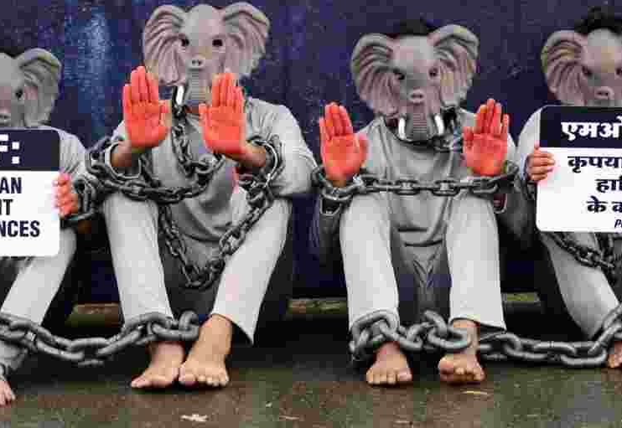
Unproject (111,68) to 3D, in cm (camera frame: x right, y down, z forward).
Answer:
(-98, -72, 682)

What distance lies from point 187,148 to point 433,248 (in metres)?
1.14

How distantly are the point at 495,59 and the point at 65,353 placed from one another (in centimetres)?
276

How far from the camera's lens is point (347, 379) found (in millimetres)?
5447

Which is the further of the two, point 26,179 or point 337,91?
point 337,91

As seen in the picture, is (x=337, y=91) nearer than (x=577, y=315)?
No

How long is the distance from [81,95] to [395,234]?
1.98 m

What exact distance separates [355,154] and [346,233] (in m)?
0.32

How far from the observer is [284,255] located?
19.1 ft

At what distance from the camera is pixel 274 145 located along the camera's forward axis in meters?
5.60

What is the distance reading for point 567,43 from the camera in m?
6.24

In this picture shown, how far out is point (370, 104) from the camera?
19.8ft

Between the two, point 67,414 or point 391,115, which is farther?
point 391,115

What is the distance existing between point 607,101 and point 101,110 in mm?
2453

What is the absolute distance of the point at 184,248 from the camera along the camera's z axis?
5789 mm

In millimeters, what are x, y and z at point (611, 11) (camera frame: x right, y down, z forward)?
(1396, -942, 6440)

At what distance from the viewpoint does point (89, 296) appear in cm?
679

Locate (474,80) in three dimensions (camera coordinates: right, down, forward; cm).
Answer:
(80, -66, 683)

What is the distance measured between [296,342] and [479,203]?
1208 mm

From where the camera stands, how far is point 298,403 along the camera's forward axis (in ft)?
16.7

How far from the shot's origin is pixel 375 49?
598 centimetres
